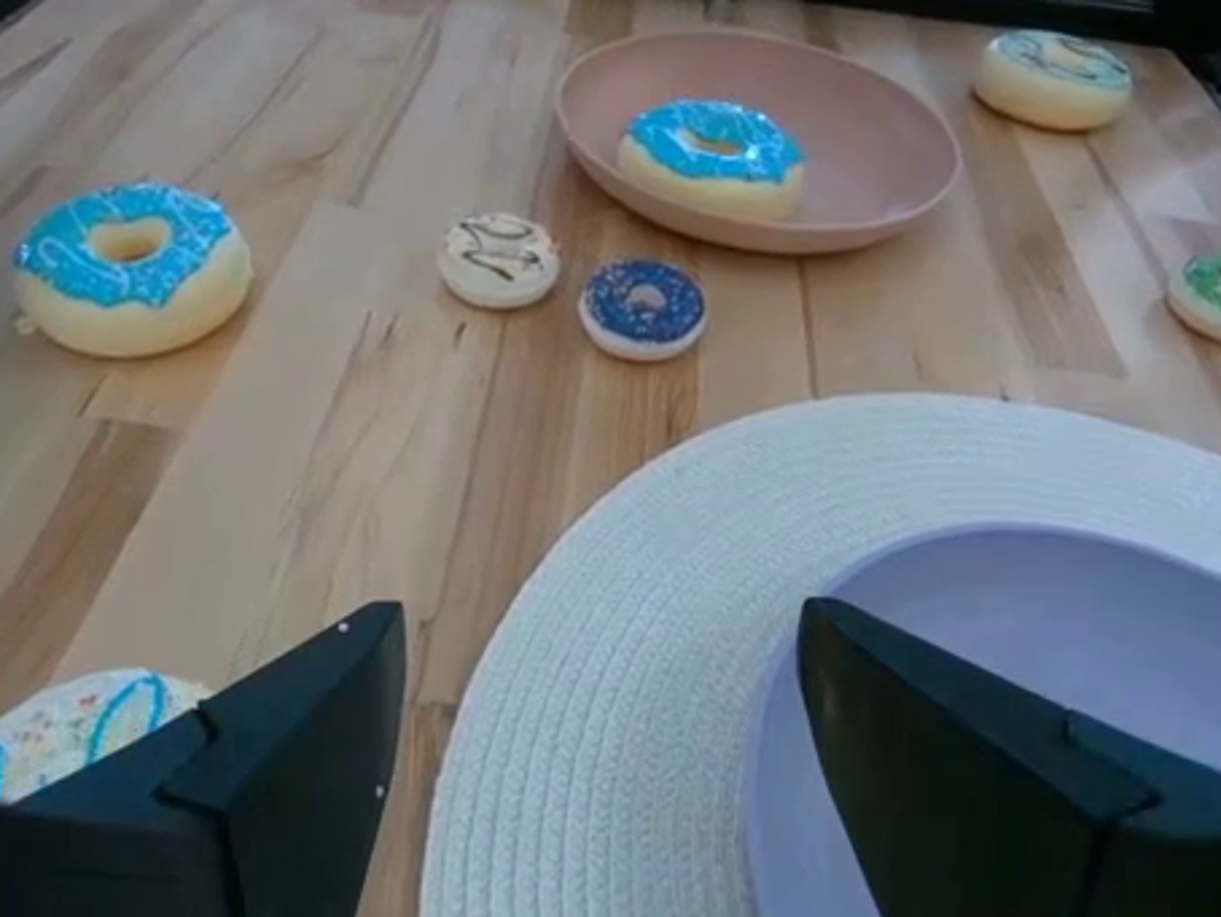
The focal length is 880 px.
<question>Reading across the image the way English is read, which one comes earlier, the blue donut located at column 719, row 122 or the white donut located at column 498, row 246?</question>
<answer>the white donut</answer>
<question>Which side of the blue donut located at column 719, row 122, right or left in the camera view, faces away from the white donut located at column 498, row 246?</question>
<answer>right</answer>
